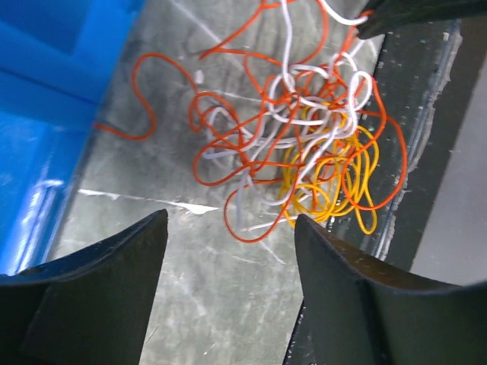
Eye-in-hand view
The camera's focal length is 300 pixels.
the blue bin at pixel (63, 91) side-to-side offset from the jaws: 5.7 centimeters to the left.
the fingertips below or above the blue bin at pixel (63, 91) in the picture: Below.
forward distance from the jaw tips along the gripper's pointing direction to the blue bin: 0.9 centimeters.
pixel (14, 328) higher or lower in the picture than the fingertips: Lower.
